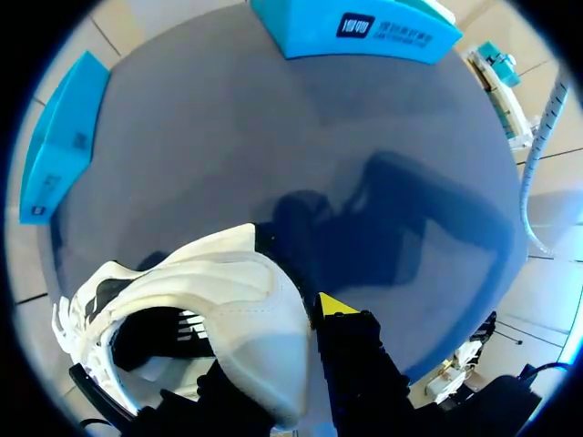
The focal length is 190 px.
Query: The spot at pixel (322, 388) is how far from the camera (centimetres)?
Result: 21.9 centimetres
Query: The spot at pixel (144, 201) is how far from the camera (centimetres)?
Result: 19.3 centimetres
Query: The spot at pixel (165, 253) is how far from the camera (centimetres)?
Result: 19.8 centimetres
